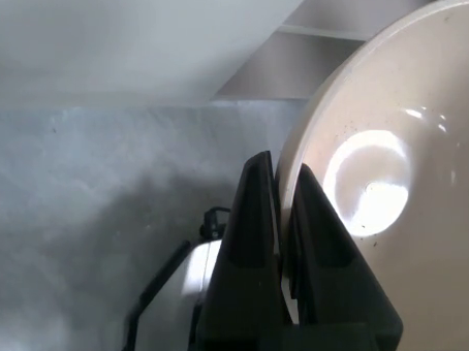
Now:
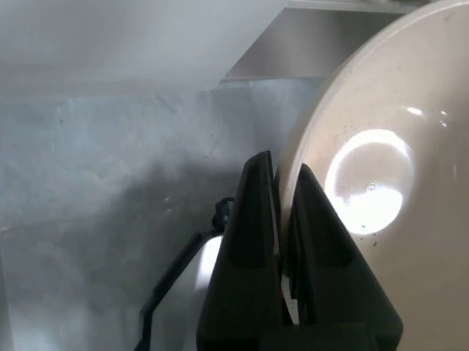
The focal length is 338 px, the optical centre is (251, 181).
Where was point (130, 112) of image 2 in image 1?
[123, 124]
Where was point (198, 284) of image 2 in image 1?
[186, 290]
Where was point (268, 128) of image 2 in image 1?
[254, 145]
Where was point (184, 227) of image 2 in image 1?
[170, 239]
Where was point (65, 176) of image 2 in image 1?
[55, 184]
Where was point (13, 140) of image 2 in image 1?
[5, 147]
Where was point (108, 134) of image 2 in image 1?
[100, 145]
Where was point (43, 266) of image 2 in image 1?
[26, 275]
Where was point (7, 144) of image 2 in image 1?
out of view
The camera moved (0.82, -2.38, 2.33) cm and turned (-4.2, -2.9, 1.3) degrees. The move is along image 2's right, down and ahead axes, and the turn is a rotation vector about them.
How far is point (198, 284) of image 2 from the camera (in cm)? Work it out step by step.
Match in image 1: (186, 290)
Lens distortion: small
With the camera's turn undone = (186, 290) rotated by (4.2, 2.9, -1.3) degrees = (207, 264)
Parallax in y = 264 - 284 = -20 px
Pixels from centre = 264 - 181 = 83 px
Depth = (focal length * move down - pixels from centre * move ahead) / parallax = (338 * (-2.38) - 83 * 2.33) / (-20) = (-804.44 - 193.39) / (-20) = -997.83 / (-20) = 49.9 cm
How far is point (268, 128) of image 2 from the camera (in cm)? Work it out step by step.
Match in image 1: (254, 145)
Lens distortion: small
With the camera's turn undone = (254, 145) rotated by (4.2, 2.9, -1.3) degrees = (270, 119)
Parallax in y = 119 - 128 = -9 px, too small to triangulate
Depth by eye ≈ 79.5 cm
